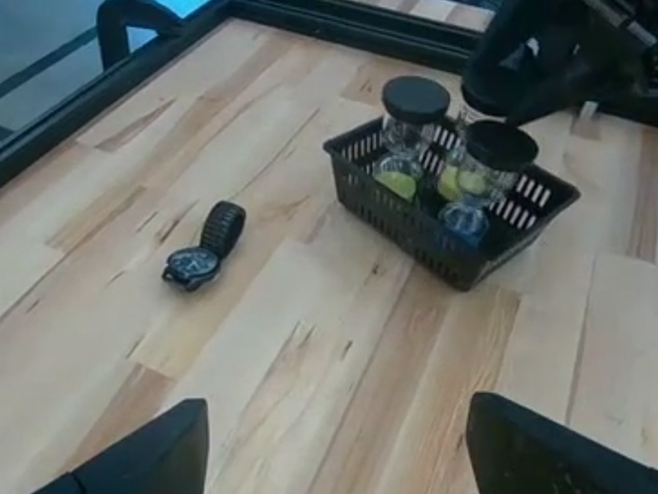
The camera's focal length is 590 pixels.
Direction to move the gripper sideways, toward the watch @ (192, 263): left.
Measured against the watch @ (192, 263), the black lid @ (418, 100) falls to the right in the image.
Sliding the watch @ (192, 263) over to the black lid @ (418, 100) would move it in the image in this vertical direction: up.
